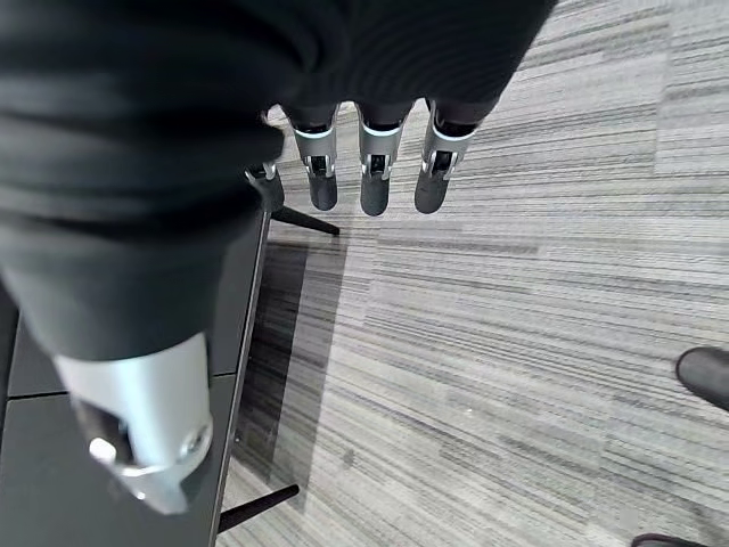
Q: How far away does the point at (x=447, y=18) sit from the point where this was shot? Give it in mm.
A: 64 millimeters
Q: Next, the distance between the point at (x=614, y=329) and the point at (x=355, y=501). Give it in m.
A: 0.623 meters
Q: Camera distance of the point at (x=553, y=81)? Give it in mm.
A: 612 millimeters
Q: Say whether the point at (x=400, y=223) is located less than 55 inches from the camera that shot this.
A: yes
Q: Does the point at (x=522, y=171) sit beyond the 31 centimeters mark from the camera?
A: yes
